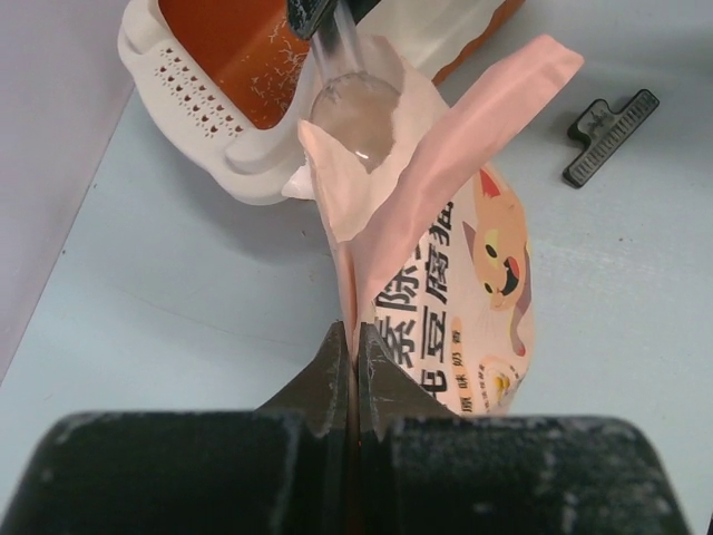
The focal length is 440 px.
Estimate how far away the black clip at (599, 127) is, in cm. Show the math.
Physical span ≈ 4.3 cm
Opposite edges: (584, 113), (619, 146)
Span in pixels = √((619 - 584)² + (146 - 113)²) = 48 px
Distance = focal length × physical span / span in pixels = 440 × 4.3 / 48 = 39.4 cm
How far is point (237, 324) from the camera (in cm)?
45.2
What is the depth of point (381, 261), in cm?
14.0
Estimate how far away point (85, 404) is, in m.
0.486
